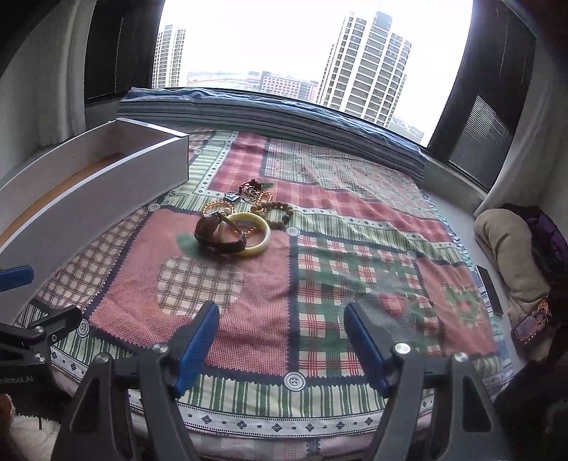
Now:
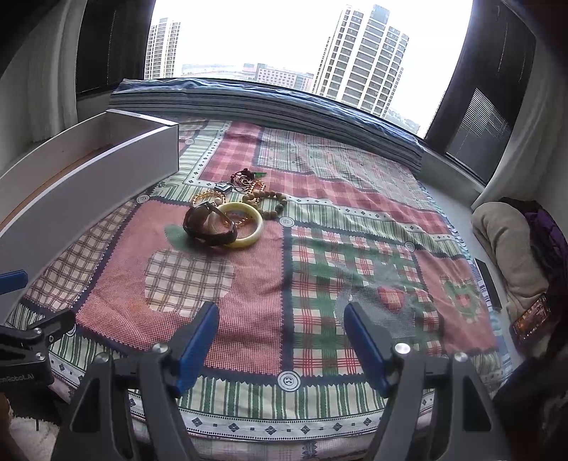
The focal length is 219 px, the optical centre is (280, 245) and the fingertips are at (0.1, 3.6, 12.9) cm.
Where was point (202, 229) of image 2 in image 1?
[212, 237]
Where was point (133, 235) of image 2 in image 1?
[145, 242]
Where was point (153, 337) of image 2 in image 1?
[166, 338]
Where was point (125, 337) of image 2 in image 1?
[138, 339]
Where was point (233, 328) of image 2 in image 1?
[242, 331]
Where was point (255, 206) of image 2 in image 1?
[262, 216]
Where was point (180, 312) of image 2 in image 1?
[192, 316]
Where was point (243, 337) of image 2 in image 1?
[252, 340]
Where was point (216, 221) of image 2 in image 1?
[226, 230]
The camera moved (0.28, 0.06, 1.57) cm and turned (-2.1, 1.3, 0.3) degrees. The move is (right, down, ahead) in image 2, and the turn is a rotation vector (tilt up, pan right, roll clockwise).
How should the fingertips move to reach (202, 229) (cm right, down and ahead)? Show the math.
In image 1: (212, 237)
Lens distortion: small
With the camera's turn undone = (212, 237) rotated by (2.1, -1.3, -0.3) degrees = (206, 229)
Shift in x = 206 − 202 = 4 px, too small to triangulate
Depth ≈ 27.5 cm
Right of the camera ≈ -10.3 cm
Down from the camera ≈ -2.2 cm
From the fingertips = (right, down, depth) − fingertips = (-10.3, -2.2, 27.5) − (0.1, 3.6, 12.9) = (-10.4, -5.8, 14.6) cm
Between the fingers? no
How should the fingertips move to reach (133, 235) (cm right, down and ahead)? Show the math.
In image 1: (145, 242)
Lens distortion: too large to triangulate
Depth ≈ 25.8 cm
Right of the camera ≈ -20.7 cm
Down from the camera ≈ -1.4 cm
From the fingertips = (right, down, depth) − fingertips = (-20.7, -1.4, 25.8) − (0.1, 3.6, 12.9) = (-20.8, -5.0, 12.9) cm
Between the fingers? no
